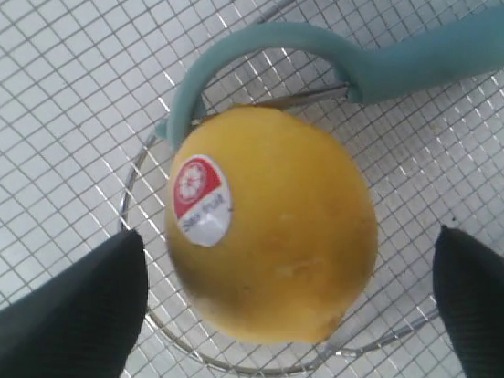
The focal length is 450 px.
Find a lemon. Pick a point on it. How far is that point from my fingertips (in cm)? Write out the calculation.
Where the fingertips would meet: pixel (291, 261), depth ≈ 12.0 cm
Lemon: pixel (273, 227), depth ≈ 10.0 cm
Ahead = object depth - fingertip depth = 10.0 - 12.0 = -2.0 cm
Right of the fingertips ≈ -0.4 cm
Down from the fingertips ≈ -1.3 cm
Distance = √(ahead² + right² + down²) = √((-2.0)² + (-0.4)² + (-1.3)²) = 2.4 cm
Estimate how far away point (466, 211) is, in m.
0.172
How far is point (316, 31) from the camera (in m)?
0.146
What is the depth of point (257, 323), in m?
0.103
